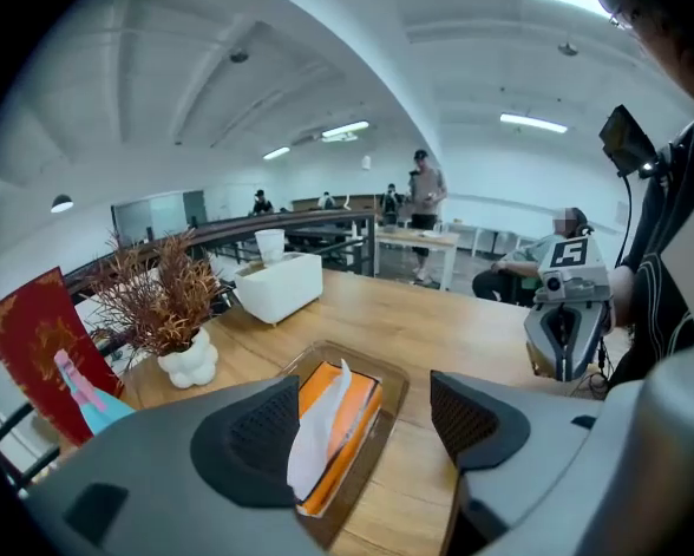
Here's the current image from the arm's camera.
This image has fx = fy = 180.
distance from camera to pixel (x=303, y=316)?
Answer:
~464 mm
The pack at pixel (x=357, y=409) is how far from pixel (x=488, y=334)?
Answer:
~372 mm
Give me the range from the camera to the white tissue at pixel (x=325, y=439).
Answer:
~125 mm
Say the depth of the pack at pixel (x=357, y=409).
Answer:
~160 mm
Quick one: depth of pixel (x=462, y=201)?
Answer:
~3581 mm
